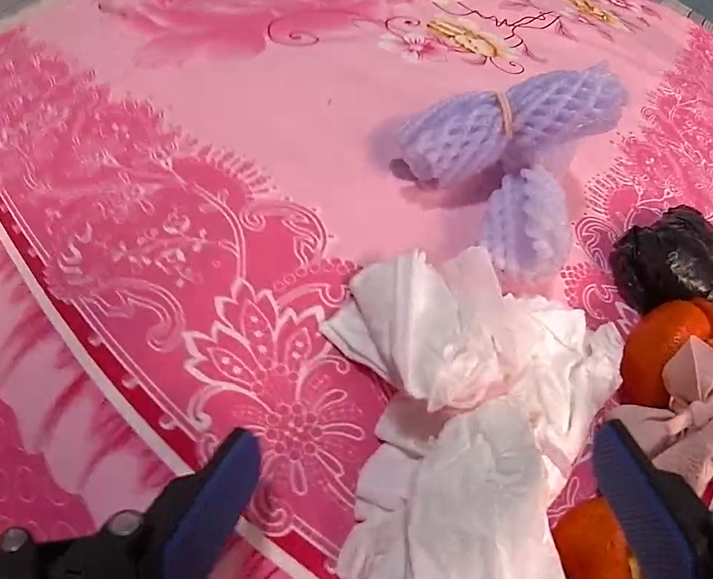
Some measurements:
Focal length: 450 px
Q: Camera-to-point <161, 189> range?
[A] 47 centimeters [B] 22 centimeters
A: B
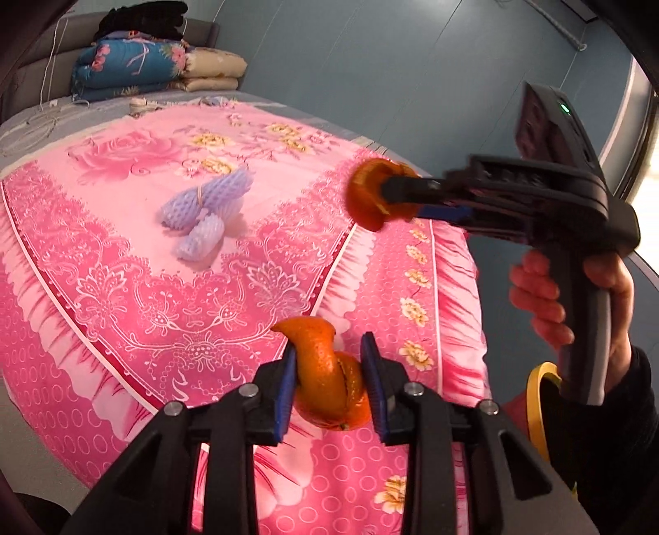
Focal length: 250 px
Q: Camera-to-point <377, 496> range?
[A] 16 centimeters [B] 5 centimeters [C] 9 centimeters
A: A
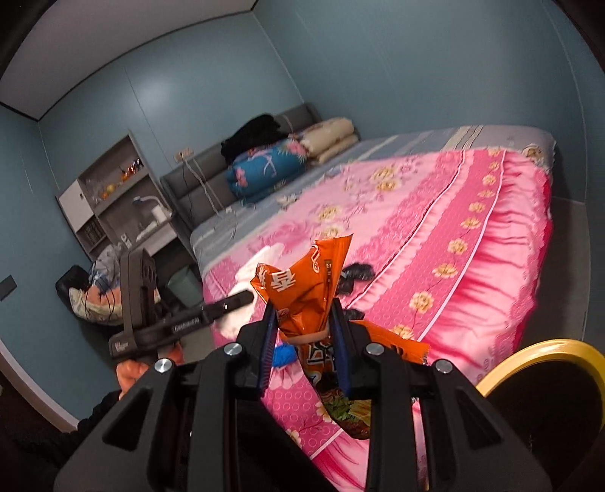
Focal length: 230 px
Q: Camera-to-point <366, 222> range?
[A] 76 centimeters [B] 51 centimeters
A: A
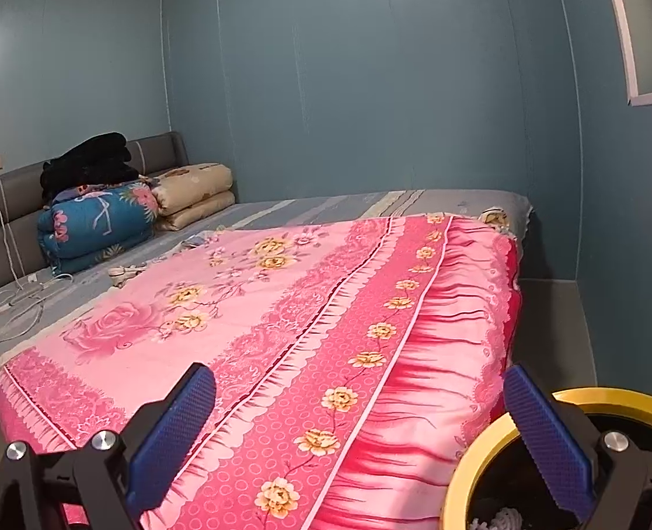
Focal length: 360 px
Q: Camera-to-point <452, 187> range?
[A] 687 centimeters [B] 342 centimeters [C] 171 centimeters [D] 1378 centimeters
A: C
